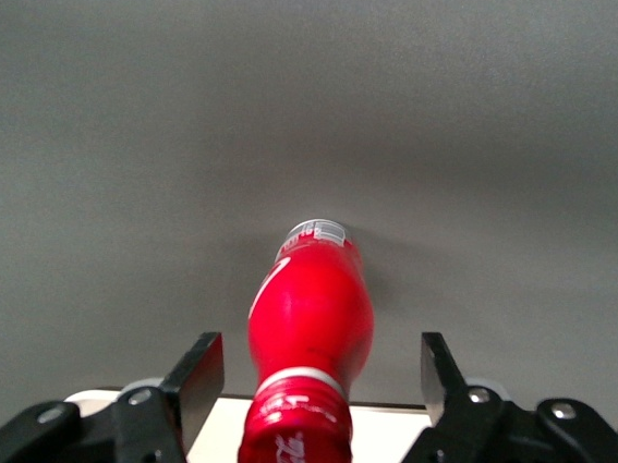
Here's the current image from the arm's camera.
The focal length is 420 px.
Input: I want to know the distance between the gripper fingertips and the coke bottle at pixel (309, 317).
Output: 2.4 cm
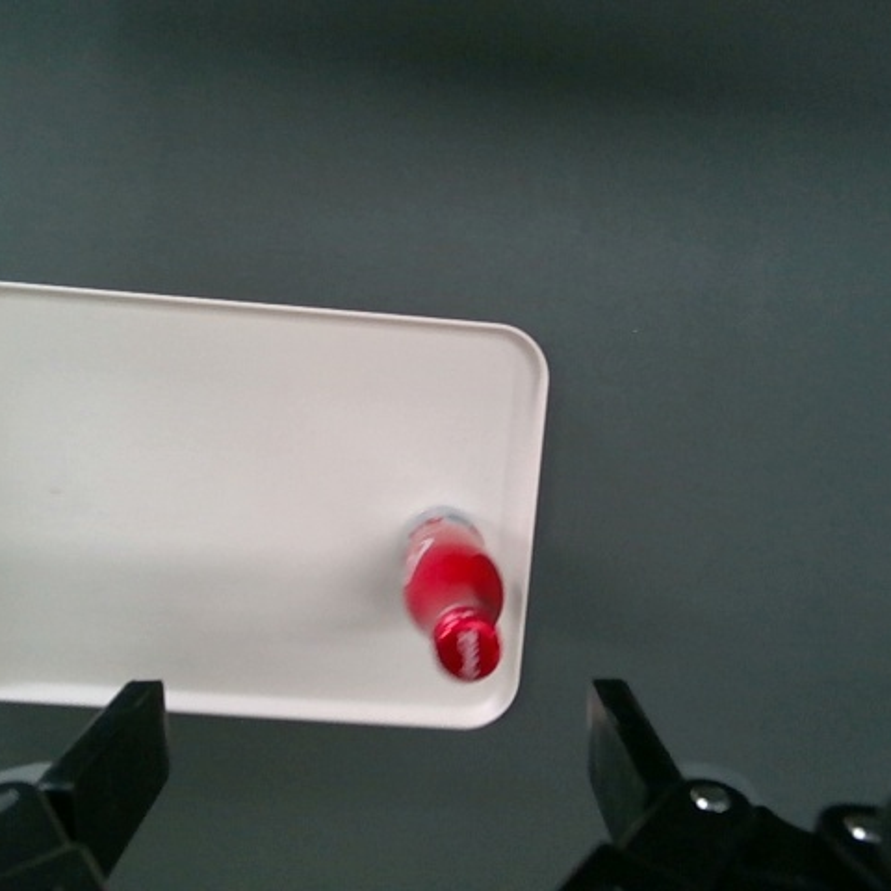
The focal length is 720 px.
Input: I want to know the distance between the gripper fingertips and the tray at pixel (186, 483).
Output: 32.7 cm
